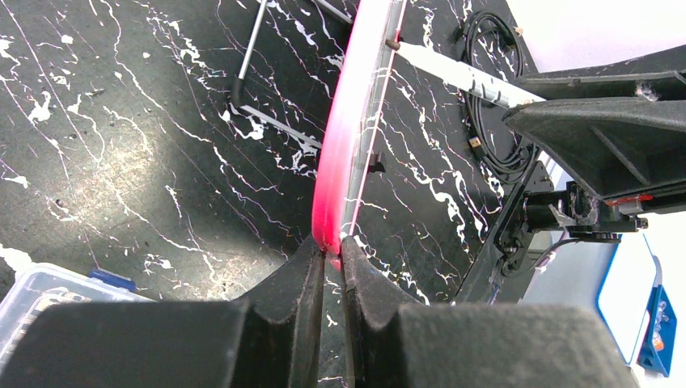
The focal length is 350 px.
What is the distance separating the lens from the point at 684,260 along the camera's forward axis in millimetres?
943

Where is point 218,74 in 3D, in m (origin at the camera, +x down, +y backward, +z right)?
(-0.105, -0.297, -0.101)

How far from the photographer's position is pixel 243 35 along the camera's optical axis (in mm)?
313

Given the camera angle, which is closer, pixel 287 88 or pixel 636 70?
pixel 636 70

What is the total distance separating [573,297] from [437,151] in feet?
1.44

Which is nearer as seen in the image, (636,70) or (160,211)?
(636,70)

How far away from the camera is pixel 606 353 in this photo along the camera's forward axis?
1.20 inches

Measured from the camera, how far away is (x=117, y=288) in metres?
0.21

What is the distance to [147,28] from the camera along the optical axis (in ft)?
0.88

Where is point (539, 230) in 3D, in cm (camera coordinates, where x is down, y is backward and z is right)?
(5.2, -54.7, 31.9)

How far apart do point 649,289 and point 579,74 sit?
1037 mm

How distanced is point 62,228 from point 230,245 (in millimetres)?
113

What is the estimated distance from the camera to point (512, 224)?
53.4 cm

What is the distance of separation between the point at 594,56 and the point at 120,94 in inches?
28.42

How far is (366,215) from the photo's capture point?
1.236ft

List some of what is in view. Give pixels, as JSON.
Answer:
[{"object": "whiteboard", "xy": [349, 137]}]

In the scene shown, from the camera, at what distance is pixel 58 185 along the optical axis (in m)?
0.23

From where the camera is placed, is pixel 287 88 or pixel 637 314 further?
pixel 637 314
